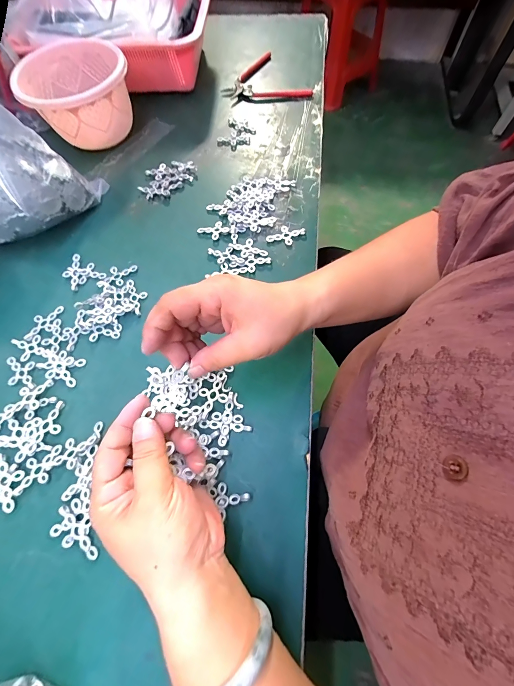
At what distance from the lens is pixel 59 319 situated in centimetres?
34.8

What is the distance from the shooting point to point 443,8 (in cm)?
133.1

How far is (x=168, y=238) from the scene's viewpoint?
38.3 centimetres

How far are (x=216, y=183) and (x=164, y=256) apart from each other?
136mm

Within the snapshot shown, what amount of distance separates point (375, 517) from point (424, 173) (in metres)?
1.636

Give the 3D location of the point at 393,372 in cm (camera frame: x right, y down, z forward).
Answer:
(10.2, 2.1, 22.0)

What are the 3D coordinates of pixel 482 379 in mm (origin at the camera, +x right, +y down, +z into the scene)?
(124, 20, 162)

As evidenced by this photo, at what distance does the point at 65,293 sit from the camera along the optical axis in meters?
0.359

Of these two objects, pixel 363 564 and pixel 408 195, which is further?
pixel 408 195

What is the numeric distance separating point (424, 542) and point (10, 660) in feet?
1.001

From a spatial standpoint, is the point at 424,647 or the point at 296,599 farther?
the point at 296,599

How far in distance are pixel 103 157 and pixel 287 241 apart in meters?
0.322

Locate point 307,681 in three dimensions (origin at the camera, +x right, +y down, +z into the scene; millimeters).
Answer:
(33, 216, 203)

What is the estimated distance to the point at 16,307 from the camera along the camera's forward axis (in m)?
0.354

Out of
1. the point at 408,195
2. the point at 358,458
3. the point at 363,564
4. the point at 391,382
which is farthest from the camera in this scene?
the point at 408,195

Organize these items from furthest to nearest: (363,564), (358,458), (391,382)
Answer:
(358,458) → (391,382) → (363,564)

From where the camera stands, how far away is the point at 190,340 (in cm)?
24.7

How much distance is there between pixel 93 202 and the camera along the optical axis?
0.404 m

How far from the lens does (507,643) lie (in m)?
0.123

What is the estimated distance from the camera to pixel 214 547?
20.1cm

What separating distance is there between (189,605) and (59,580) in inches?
5.92

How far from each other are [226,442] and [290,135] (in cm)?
43.7

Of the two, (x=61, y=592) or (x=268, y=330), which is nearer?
(x=268, y=330)
